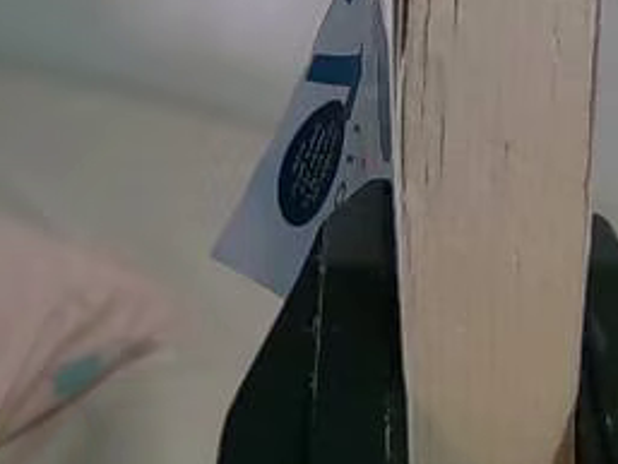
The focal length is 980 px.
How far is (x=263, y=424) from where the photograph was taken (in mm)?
71

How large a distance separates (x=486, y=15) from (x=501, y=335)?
2.3cm

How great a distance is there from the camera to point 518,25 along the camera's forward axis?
0.229 feet

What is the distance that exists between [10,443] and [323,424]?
57.9 centimetres

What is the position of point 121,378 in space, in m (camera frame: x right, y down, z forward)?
(-0.120, 0.093, 0.657)

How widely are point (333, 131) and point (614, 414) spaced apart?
0.13m

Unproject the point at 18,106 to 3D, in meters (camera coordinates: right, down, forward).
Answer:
(-0.270, -0.117, 0.911)

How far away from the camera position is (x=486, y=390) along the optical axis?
73 millimetres

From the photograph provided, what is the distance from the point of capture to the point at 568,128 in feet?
0.23

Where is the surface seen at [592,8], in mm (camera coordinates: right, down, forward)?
(21, -16, 70)

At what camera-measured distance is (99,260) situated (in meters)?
0.64

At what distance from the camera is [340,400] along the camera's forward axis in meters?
0.07

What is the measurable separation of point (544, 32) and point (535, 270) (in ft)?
0.06

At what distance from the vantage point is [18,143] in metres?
0.86

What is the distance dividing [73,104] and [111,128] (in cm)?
6.0

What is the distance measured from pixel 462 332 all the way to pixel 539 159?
1.4 centimetres

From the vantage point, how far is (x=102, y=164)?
2.764 feet

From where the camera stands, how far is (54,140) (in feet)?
2.83
